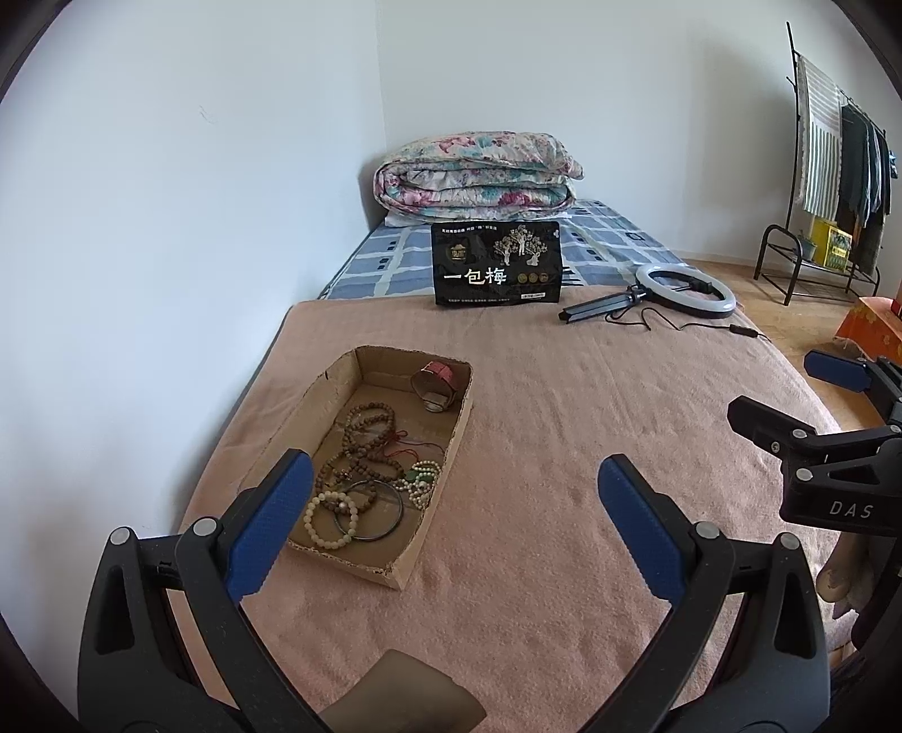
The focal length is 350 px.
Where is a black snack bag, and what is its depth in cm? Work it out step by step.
Location: (483, 263)
Endpoints: (496, 221), (496, 304)
Apparent span = 304 - 221 = 83 px
Physical span ≈ 14.9 cm
Depth = focal length * physical span / apparent span = 350 * 14.9 / 83 = 62.8 cm
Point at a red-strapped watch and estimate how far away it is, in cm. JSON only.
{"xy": [433, 383], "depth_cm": 40.8}
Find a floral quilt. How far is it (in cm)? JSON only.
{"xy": [496, 176], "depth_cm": 109.0}
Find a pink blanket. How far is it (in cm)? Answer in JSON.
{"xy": [527, 599], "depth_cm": 23.5}
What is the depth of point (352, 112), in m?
0.941
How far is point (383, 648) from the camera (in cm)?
20.5
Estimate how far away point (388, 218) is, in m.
1.163
